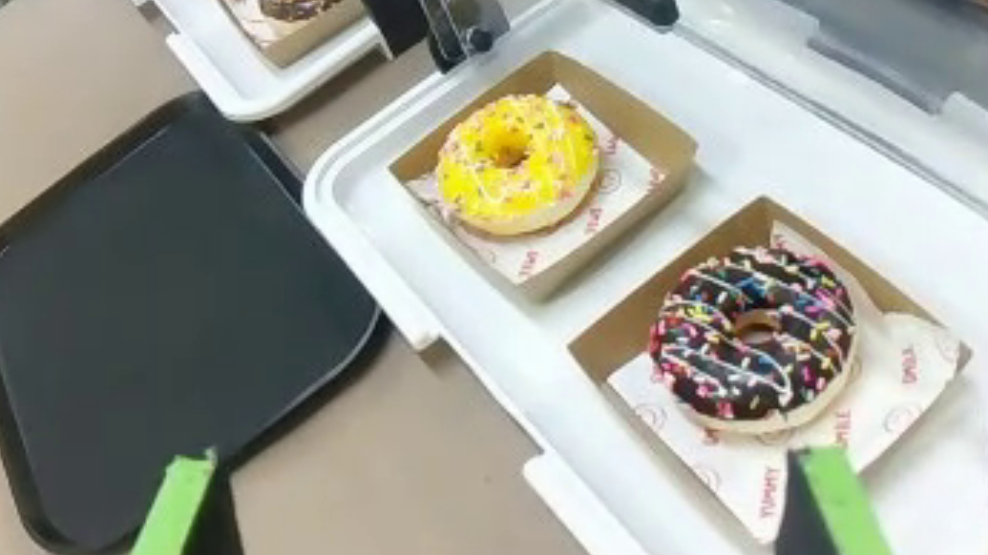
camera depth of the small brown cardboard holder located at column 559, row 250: 22.0 inches
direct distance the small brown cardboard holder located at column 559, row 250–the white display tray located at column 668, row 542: 7.1 inches
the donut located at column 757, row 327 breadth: 3.6 inches
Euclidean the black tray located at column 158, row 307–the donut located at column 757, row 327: 15.6 inches
